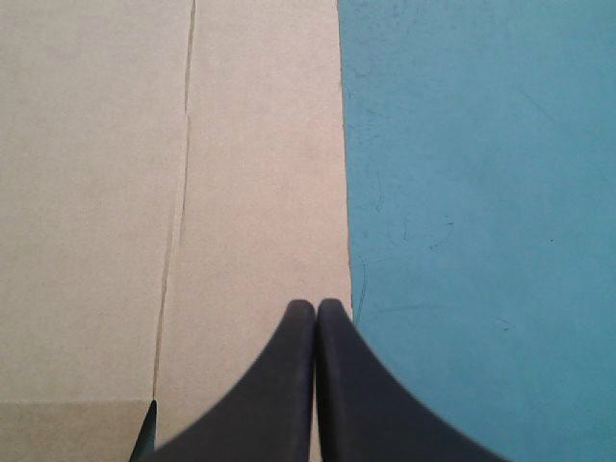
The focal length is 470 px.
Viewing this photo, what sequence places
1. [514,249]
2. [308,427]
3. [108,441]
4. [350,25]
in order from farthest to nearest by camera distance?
[350,25] > [514,249] > [108,441] > [308,427]

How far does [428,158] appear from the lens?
0.977ft

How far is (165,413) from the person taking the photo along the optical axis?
0.787 ft

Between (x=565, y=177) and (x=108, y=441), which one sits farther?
(x=565, y=177)

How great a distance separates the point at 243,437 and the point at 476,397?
0.709 feet

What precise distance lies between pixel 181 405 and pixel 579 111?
298mm

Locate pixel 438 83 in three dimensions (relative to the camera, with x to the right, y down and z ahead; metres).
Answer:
(0.088, -0.084, 0.319)

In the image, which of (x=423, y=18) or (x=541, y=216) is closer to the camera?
(x=541, y=216)

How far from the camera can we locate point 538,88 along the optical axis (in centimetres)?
31.8

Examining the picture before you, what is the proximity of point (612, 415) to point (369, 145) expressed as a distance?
0.195m

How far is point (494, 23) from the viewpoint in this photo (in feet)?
1.106

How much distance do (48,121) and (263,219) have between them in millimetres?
152

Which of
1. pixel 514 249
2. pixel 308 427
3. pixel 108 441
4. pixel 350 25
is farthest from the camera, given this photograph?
pixel 350 25

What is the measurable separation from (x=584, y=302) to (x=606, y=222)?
0.173 ft

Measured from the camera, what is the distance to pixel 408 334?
258mm

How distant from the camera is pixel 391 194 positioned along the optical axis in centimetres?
28.8

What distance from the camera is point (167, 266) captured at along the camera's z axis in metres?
0.269

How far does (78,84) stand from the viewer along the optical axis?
0.314 metres

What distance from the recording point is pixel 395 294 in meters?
0.266

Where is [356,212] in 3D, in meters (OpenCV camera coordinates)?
(0.030, 0.002, 0.284)

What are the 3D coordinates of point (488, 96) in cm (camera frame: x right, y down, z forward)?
(11.9, -7.4, 31.5)

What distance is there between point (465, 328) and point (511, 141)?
124 millimetres

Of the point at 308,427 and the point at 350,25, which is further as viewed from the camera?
the point at 350,25
